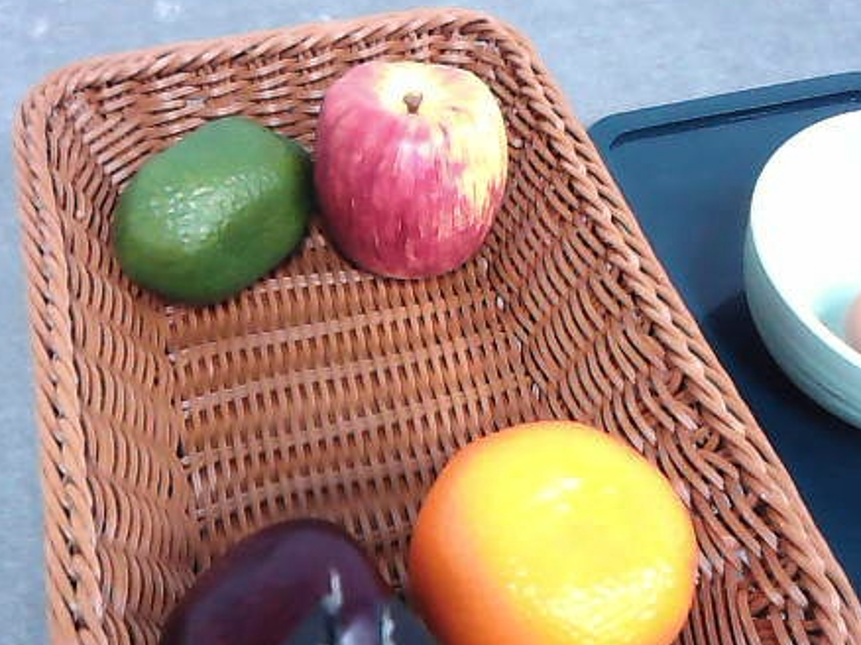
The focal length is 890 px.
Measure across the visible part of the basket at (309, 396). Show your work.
Physical span ≈ 20.0 cm
Opposite edges: (44, 446), (738, 396)
Span in pixels = √((738 − 44)² + (446 − 396)²) = 696 px
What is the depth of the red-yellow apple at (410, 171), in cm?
31.5
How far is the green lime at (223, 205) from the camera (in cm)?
32.9
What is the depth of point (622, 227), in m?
0.300
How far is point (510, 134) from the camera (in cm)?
34.8
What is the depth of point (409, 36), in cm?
35.6
